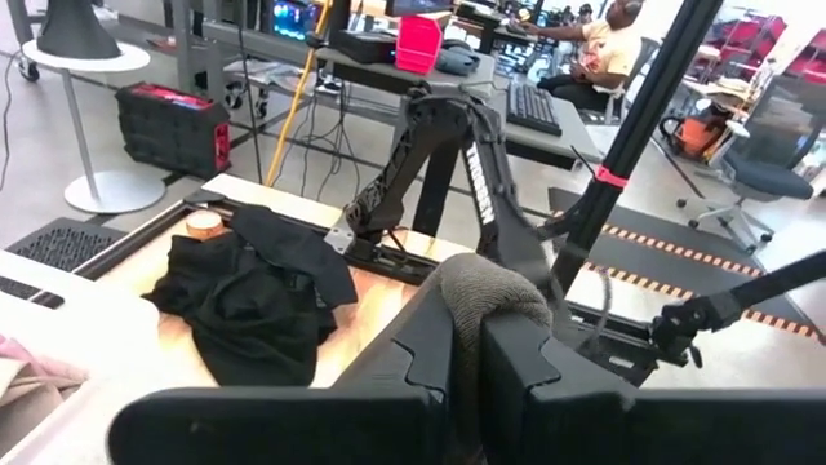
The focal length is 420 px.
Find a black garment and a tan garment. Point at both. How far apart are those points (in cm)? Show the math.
Black garment: pixel (245, 284), depth ≈ 59.4 cm
Tan garment: pixel (35, 393), depth ≈ 38.2 cm
Difference in the image plane ≈ 13.2 cm
Depth difference = 59.4 - 38.2 = 21.2 cm
Total distance = √(difference in the image plane² + depth difference²) = √(13.2² + 21.2²) = 25.0 cm
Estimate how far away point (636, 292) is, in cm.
230.1
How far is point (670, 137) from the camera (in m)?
4.690
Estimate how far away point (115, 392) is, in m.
0.348
